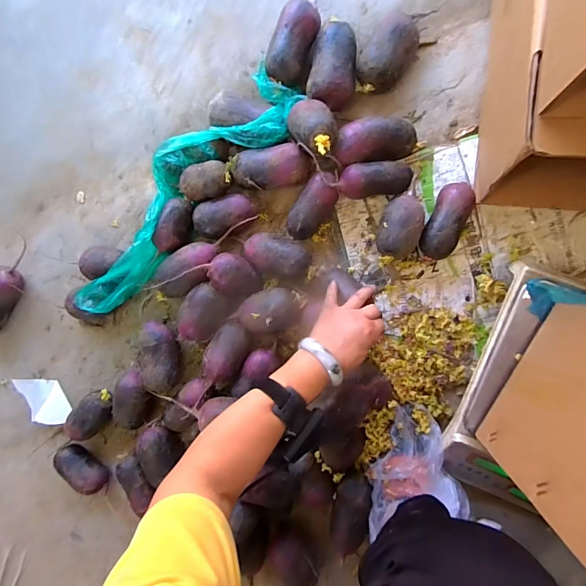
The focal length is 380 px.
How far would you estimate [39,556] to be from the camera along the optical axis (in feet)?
2.40

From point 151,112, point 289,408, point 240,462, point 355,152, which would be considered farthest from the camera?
point 151,112

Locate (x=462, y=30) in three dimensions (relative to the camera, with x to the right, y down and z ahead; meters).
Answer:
(0.266, -0.413, 0.591)

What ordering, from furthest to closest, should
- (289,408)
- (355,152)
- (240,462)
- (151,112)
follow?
(151,112) → (355,152) → (289,408) → (240,462)

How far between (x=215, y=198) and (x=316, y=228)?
0.17 m

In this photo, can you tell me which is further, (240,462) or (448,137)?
(448,137)

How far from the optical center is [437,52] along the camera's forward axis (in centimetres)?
59.6

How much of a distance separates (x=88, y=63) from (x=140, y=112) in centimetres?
13.5

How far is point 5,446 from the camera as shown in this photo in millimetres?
733

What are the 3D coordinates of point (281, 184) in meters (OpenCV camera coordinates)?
(-0.018, -0.168, 0.582)

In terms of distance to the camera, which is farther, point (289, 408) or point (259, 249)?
point (259, 249)

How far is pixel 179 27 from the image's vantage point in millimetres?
645

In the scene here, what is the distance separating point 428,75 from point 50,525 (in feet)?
3.42

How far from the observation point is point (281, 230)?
0.64m

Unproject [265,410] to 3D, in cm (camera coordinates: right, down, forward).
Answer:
(-3.0, 12.7, 40.5)

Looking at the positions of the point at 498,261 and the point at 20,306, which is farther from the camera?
the point at 20,306

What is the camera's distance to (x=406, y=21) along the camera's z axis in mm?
545

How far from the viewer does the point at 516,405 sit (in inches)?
17.11

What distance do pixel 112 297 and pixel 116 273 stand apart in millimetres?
39

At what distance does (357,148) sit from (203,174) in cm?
23.7

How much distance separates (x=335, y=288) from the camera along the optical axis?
534 millimetres

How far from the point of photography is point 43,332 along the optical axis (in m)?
0.70

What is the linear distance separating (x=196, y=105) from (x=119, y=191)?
0.20 meters
